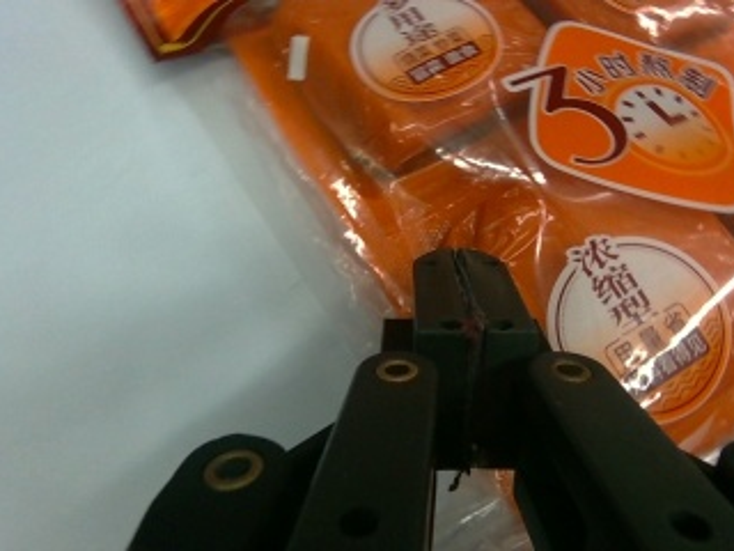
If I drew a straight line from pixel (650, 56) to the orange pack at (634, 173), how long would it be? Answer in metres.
0.041 metres.

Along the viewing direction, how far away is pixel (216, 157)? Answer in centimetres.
13.4 centimetres.

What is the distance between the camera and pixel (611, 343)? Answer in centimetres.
9.4 centimetres.

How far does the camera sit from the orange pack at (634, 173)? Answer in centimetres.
10.8 centimetres.

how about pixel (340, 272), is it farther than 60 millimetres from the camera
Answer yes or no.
Yes.

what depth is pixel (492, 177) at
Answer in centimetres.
10.7 centimetres.

